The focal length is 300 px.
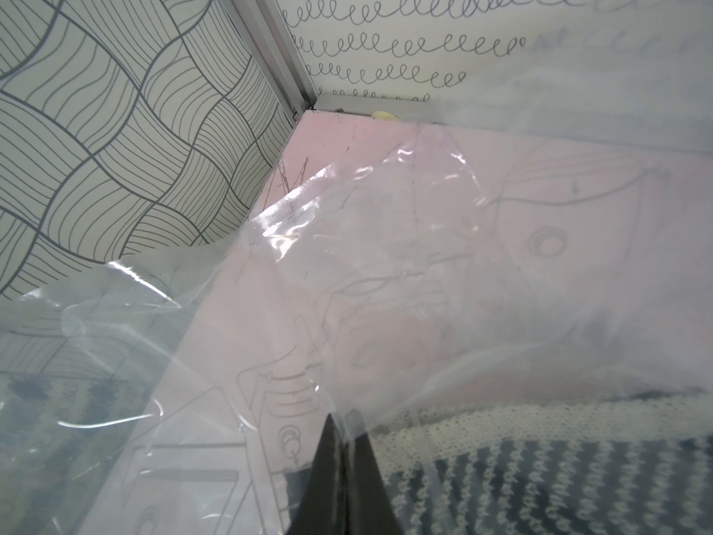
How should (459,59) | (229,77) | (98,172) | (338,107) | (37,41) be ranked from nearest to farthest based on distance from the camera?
(37,41)
(98,172)
(459,59)
(229,77)
(338,107)

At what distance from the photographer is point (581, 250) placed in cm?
19.5

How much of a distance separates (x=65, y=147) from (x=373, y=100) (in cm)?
26.1

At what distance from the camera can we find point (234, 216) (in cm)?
33.3

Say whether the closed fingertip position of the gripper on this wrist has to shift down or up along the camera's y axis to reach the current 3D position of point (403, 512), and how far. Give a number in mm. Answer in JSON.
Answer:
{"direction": "down", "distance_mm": 73}

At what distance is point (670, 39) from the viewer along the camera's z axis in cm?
18.6

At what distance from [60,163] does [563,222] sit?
33.8 cm

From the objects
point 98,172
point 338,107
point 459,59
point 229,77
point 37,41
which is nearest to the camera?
point 37,41

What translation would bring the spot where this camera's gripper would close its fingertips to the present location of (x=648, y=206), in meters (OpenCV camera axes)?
(0.186, -0.085, 0.098)

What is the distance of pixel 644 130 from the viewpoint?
0.212 meters

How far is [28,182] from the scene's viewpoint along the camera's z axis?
0.592ft

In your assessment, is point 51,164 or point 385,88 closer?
point 51,164

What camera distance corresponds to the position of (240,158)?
1.042 ft

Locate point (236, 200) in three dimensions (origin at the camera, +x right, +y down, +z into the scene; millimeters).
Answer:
(-135, -71, 330)

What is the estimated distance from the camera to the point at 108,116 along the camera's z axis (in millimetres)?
207

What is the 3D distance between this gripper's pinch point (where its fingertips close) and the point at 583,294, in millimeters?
169

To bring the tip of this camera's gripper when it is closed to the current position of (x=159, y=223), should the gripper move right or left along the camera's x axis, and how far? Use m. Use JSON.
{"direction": "left", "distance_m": 0.173}

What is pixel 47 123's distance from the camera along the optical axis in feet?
0.593

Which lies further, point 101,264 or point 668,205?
point 101,264

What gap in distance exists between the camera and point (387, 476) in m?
0.173

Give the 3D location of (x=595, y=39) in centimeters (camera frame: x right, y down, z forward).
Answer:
(15.6, -14.0, 20.0)

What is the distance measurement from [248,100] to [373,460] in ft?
1.094

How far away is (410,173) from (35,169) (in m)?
0.259

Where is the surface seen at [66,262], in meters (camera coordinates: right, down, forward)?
(-0.211, -0.003, 0.209)

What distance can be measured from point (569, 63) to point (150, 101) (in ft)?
1.036

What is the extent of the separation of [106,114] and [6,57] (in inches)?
2.01

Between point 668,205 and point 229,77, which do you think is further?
point 229,77
